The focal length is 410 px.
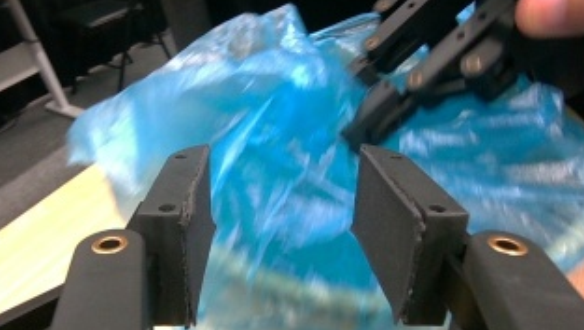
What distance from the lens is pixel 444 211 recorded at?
7.9 centimetres

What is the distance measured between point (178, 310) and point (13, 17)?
2174mm

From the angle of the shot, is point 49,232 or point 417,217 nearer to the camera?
point 417,217

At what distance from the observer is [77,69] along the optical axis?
87.66 inches

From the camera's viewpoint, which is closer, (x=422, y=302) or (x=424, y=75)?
(x=422, y=302)

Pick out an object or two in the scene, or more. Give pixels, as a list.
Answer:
- blue film (269, 97)

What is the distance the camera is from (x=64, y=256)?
1.376 feet

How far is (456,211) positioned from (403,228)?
11 millimetres

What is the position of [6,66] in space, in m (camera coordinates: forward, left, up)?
(1.762, 1.325, 0.461)

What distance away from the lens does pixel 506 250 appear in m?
0.075

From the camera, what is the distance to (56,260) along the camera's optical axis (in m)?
0.415

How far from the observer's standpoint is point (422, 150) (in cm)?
18.5

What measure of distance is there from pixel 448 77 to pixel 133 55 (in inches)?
104.23

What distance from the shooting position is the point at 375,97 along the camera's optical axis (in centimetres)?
18.1

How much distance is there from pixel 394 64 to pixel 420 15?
0.079 ft

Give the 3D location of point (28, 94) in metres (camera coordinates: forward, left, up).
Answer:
(2.065, 1.424, 0.385)

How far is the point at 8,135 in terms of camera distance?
1901 millimetres

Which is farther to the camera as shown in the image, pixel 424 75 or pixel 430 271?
pixel 424 75
